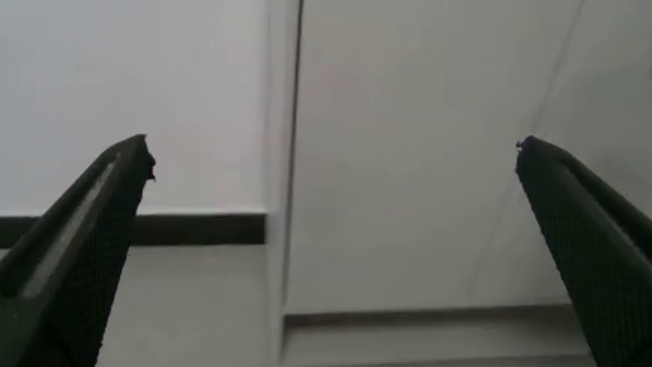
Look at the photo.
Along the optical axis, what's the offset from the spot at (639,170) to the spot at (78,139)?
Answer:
Approximately 139 mm
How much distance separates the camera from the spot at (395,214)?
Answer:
Approximately 444 mm
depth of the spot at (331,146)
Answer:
Approximately 386 mm
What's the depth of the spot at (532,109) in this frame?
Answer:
Approximately 397 mm
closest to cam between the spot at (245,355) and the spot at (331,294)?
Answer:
The spot at (331,294)
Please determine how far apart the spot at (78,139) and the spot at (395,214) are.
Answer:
Approximately 404 mm
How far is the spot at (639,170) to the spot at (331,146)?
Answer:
Approximately 281 mm
